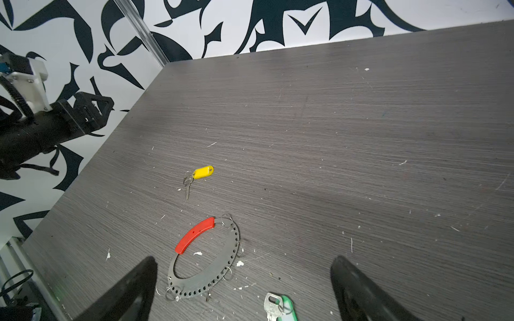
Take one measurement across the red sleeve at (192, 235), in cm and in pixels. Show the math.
True size: about 8.4 cm
Edge pixels: (175, 251), (214, 218)
Size in the image = sqrt((214 - 175)^2 + (251 - 218)^2) = 51 px
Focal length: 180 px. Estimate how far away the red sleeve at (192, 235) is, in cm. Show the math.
Depth = focal length * true size / size in the image = 180 * 8.4 / 51 = 29.6 cm
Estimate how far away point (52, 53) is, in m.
0.52
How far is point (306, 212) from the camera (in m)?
0.27
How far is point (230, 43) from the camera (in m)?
0.61
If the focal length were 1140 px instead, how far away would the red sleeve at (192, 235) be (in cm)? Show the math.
Depth = focal length * true size / size in the image = 1140 * 8.4 / 51 = 187.8 cm
